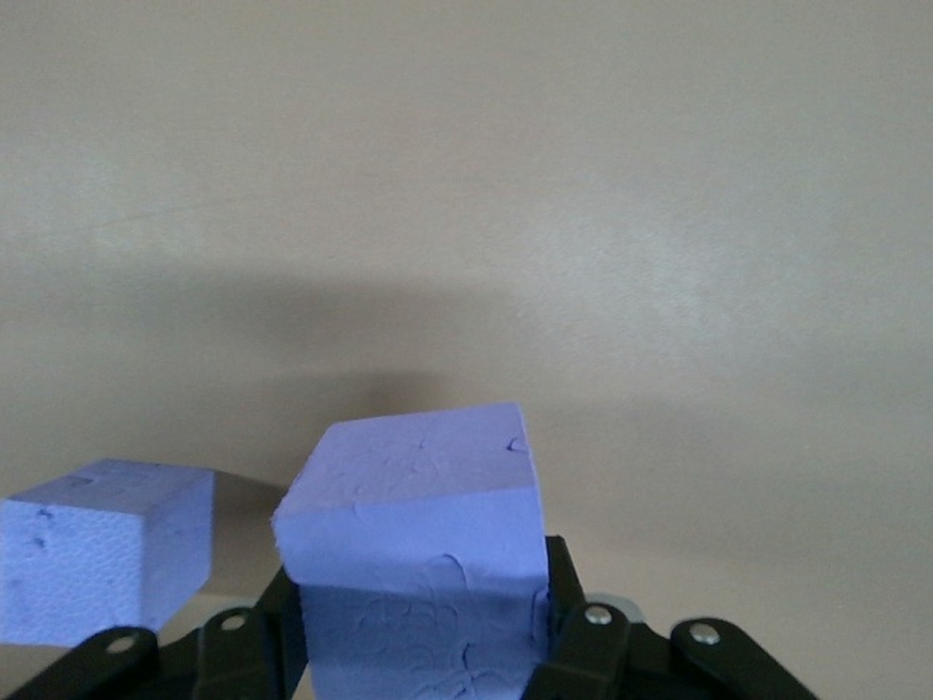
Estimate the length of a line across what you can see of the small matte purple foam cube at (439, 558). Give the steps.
True size: about 5.8 cm
Endpoints: (290, 576), (545, 547)
Size in the image = sqrt((545 - 290)^2 + (576 - 547)^2) = 257 px
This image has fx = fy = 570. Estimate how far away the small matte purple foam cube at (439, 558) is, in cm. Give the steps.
Depth = focal length * true size / size in the image = 570 * 5.8 / 257 = 12.9 cm
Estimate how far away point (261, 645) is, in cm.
10.6
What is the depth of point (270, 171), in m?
0.270
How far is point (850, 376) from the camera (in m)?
0.278
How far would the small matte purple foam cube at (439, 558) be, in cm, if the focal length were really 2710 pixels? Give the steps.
Depth = focal length * true size / size in the image = 2710 * 5.8 / 257 = 61.2 cm
